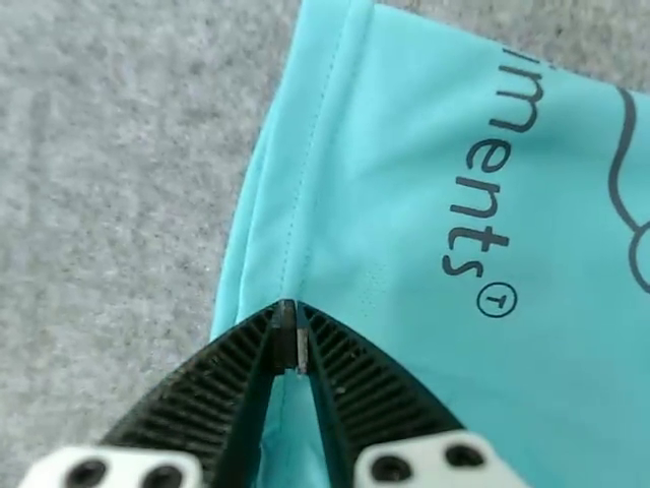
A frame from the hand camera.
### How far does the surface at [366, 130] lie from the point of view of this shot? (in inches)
That's 5.2 inches.

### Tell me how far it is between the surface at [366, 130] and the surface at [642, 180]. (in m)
Approximately 0.083 meters.

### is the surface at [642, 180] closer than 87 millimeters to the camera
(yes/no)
No

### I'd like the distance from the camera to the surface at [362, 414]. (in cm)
Estimated at 8.6 centimeters.

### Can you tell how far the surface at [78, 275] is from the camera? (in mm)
Looks like 137 millimeters.

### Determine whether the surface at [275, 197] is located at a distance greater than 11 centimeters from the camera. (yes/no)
Yes

